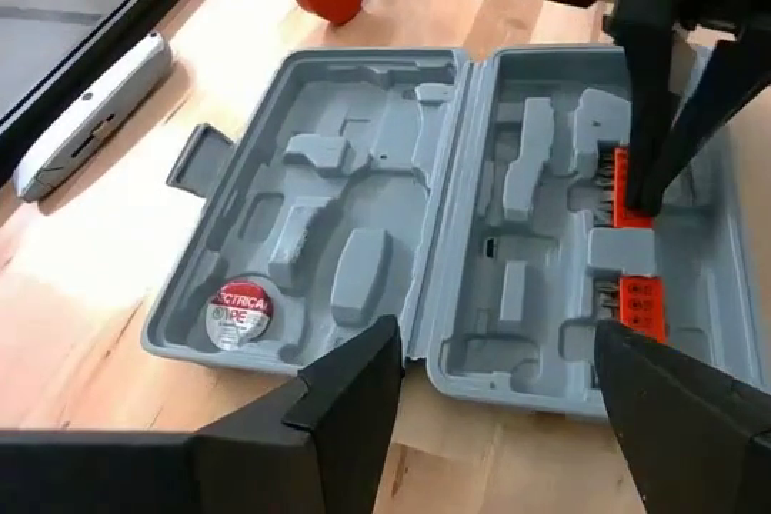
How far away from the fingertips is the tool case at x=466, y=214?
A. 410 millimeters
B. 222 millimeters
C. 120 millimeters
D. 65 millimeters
C. 120 millimeters
